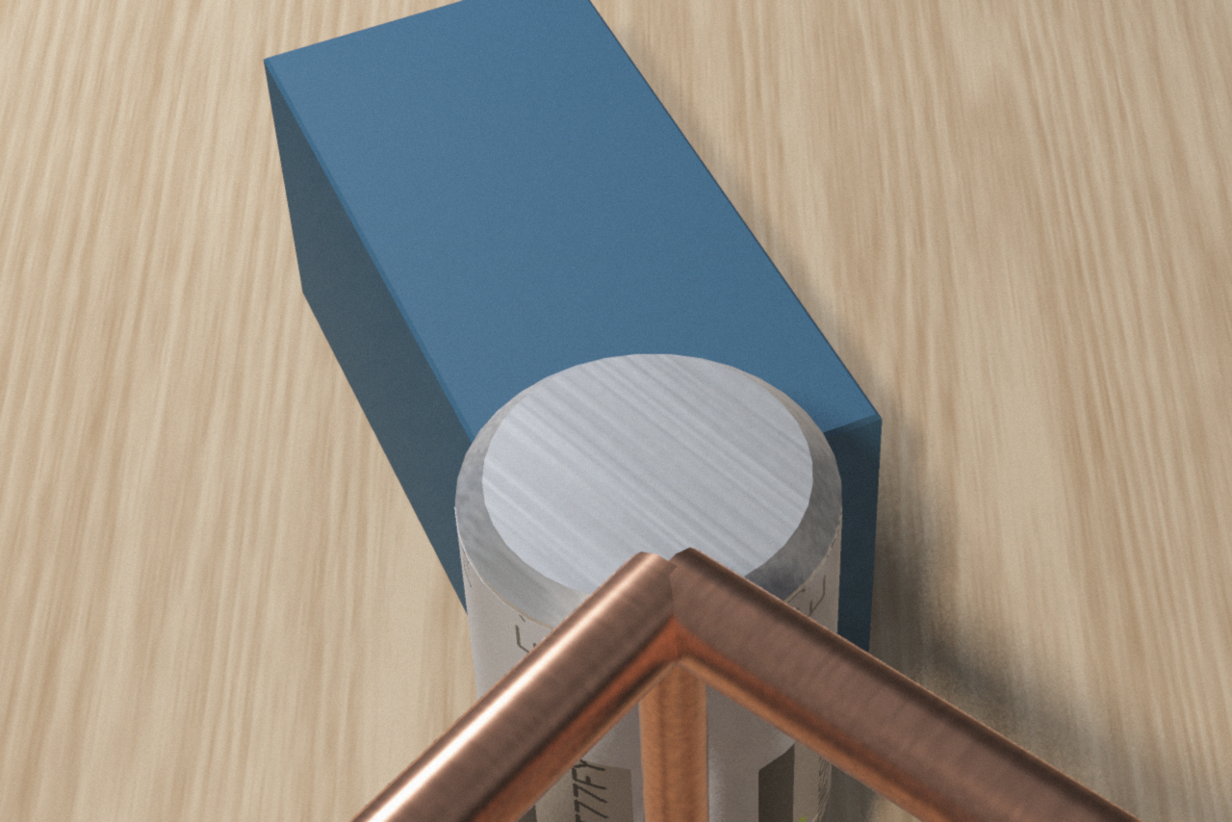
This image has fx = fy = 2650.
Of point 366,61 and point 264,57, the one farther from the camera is point 264,57.
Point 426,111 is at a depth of 52 cm.
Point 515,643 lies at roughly 36 cm from the camera.
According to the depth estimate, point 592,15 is 54 cm from the camera.
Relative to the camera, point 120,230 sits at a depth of 60 cm.
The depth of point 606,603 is 28 cm.
